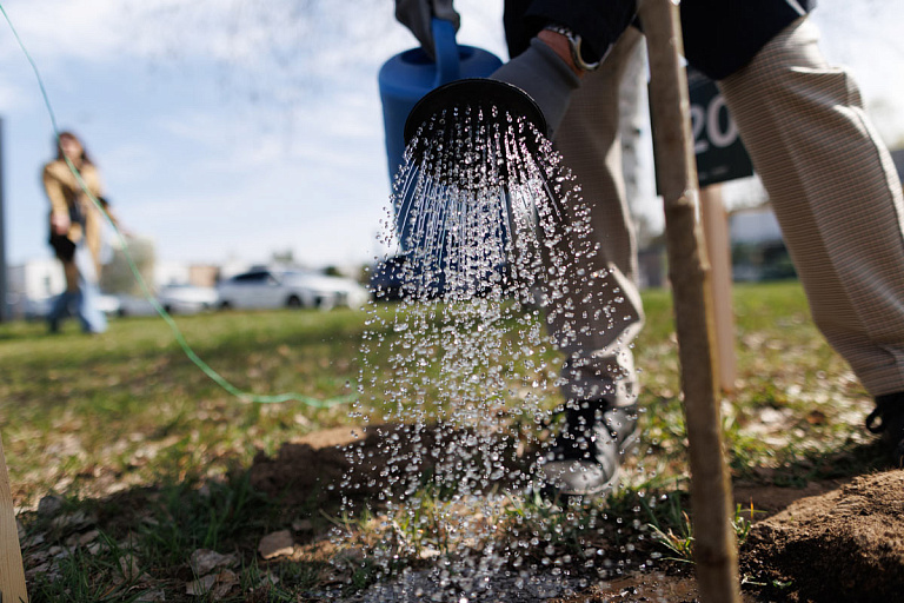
<question>The blue watering can — depth?</question>
<answer>The camera is 107.8 cm from the blue watering can.</answer>
<question>How far does the camera sit from the wristwatch?</question>
<answer>Depth: 92.7 cm.</answer>
<question>Find which of the wooden stake at (719, 283) and the black glove at (542, 80) lies farther from the camera.</question>
<answer>The wooden stake, it's more distant.</answer>
<question>Range to the spot at (845, 140)?</question>
<answer>It's 101.3 cm away.</answer>
<question>With the spot at (684, 315) as zero, what's the depth of the spot at (589, 412)?</question>
<answer>Close to 50.4 cm.</answer>
<question>How far away from the viewer does the spot at (520, 320) sit?</question>
<answer>Around 101.1 cm.</answer>
